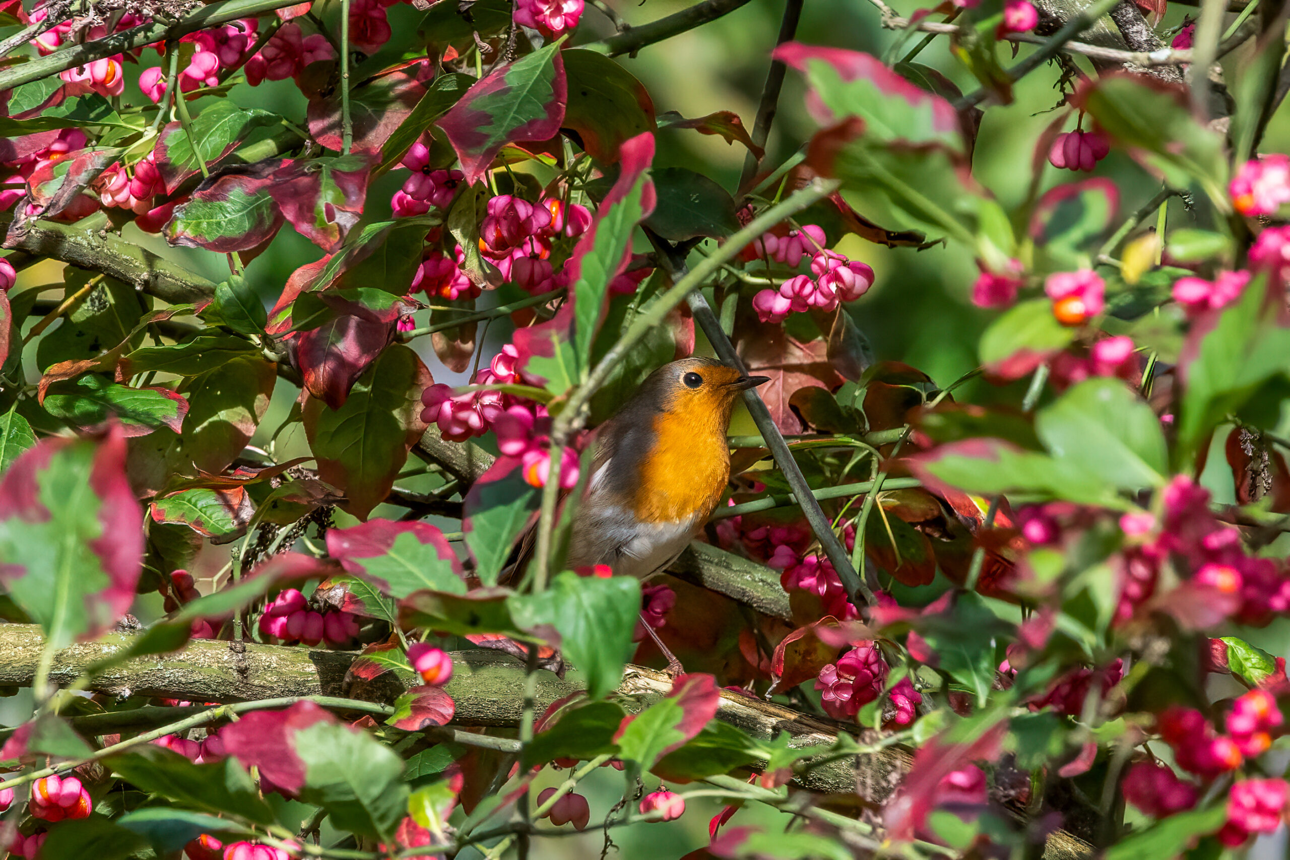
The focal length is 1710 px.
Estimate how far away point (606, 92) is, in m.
0.54
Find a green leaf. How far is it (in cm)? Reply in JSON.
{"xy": [369, 428], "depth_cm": 59.2}
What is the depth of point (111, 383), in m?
0.58
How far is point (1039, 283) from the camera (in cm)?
35.7
